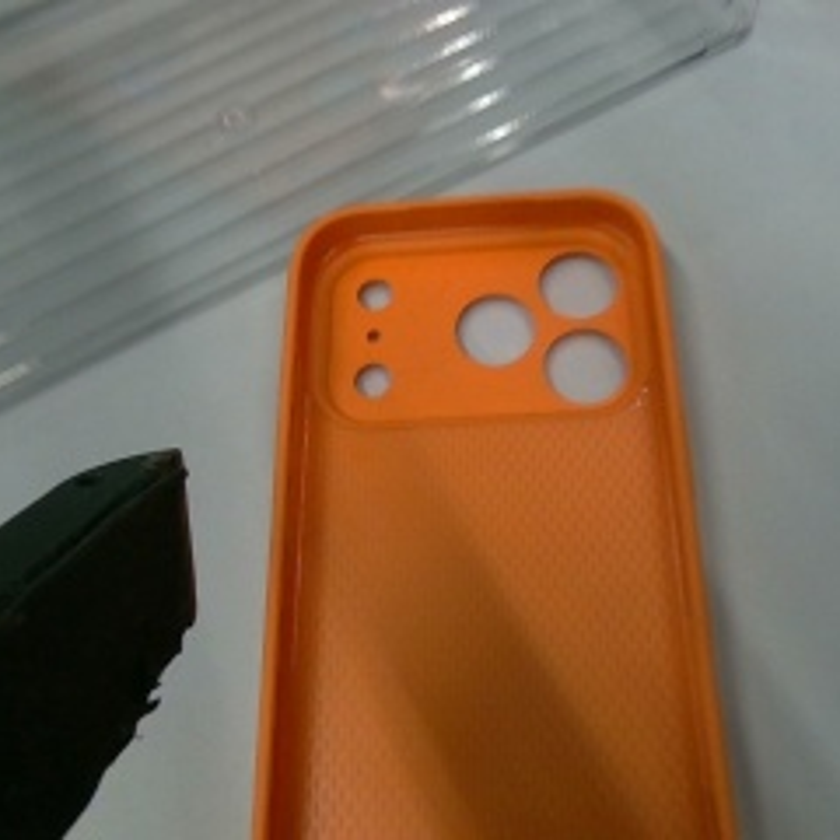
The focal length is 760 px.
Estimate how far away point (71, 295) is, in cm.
17.5
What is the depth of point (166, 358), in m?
0.168
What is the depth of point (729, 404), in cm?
15.4
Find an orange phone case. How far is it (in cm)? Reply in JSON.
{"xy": [495, 579], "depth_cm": 14.3}
